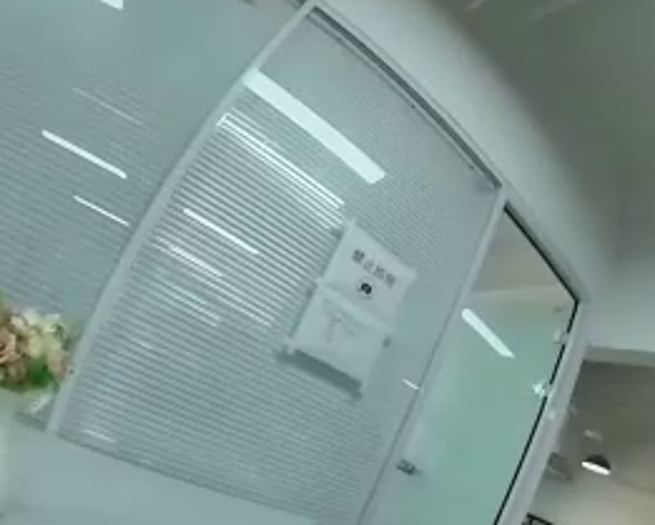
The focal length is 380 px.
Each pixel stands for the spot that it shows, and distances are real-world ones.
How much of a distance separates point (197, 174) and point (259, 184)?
0.195 metres

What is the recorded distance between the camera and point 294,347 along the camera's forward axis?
121.3 centimetres

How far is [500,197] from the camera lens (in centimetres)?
178.8

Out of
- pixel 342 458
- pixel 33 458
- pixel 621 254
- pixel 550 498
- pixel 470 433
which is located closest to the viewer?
pixel 33 458

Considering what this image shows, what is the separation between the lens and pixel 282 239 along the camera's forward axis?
1.268 meters

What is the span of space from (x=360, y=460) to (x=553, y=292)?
156.9cm

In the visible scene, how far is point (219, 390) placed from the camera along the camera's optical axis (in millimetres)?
1083

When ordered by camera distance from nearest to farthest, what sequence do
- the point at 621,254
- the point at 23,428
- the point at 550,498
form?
the point at 23,428 < the point at 621,254 < the point at 550,498

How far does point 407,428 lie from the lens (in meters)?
1.350

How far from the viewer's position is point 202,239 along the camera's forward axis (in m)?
1.153

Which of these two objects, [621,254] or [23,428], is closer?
[23,428]

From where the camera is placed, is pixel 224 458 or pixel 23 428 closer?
pixel 23 428

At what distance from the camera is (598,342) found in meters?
2.011

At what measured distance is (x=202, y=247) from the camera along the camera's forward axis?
3.765ft

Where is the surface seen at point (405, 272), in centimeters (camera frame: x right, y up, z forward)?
(29.5, -3.1, 146.6)

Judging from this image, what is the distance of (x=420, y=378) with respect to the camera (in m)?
1.427

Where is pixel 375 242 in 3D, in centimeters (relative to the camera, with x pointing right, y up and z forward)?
(17.2, 7.6, 142.8)

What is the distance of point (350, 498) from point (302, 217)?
1021 mm

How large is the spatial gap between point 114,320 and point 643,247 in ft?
10.030

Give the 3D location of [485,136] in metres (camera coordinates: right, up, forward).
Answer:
(0.740, 0.642, 1.835)

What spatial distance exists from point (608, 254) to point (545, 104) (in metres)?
1.096

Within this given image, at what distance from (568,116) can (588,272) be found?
40.07 inches
